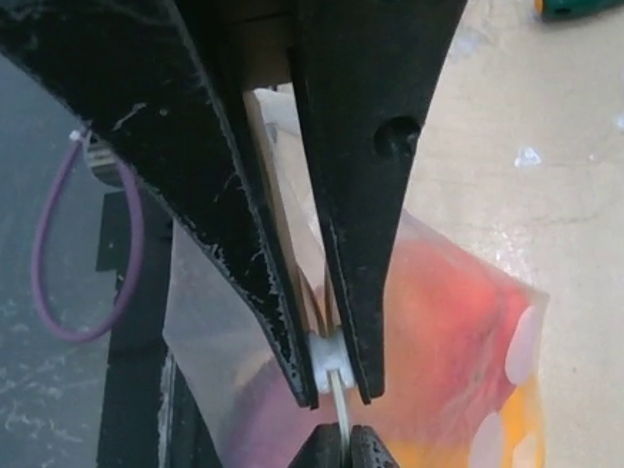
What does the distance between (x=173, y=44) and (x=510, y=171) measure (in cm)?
37.7

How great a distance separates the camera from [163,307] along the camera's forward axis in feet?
1.447

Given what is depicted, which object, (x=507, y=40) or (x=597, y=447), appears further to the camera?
(x=507, y=40)

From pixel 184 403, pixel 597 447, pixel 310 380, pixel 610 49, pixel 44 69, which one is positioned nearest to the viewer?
pixel 44 69

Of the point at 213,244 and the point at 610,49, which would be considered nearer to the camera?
the point at 213,244

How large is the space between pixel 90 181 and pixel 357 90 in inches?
18.16

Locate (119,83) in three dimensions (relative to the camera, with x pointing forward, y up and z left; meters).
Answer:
(0.079, 0.018, 0.023)

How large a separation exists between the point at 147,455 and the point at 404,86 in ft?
1.220

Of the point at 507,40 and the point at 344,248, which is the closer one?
the point at 344,248

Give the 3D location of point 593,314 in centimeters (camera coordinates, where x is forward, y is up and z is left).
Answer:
(36.3, -4.9, -17.2)

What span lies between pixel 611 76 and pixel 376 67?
1.340 ft

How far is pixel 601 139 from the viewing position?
16.13 inches

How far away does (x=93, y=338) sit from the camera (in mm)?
446

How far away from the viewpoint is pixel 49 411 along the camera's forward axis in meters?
0.433

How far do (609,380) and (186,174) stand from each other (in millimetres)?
328

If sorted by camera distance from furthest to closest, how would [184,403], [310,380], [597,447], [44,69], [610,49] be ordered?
[610,49] > [184,403] > [597,447] > [310,380] > [44,69]

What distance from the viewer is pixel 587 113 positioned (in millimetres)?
420

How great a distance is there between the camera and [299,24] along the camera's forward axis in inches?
2.95

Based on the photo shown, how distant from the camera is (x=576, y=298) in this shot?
370 mm

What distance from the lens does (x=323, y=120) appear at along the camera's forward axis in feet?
0.299

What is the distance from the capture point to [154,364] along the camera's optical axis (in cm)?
42.5

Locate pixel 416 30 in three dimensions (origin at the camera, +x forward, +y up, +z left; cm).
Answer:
(7.8, 2.5, -1.3)
